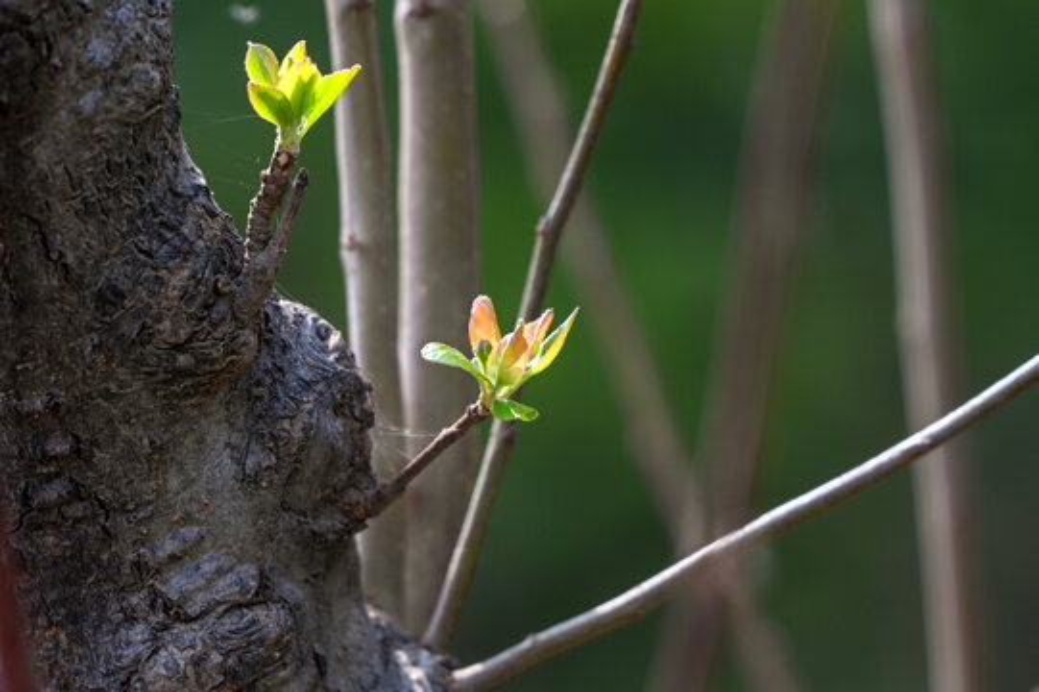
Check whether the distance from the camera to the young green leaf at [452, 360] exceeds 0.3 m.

Yes

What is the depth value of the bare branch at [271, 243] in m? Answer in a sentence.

The bare branch at [271, 243] sits 0.477 m from the camera.

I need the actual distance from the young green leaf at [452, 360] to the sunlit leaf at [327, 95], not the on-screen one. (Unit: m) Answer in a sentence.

The Euclidean distance from the young green leaf at [452, 360] to the sunlit leaf at [327, 95] measures 0.070 m.

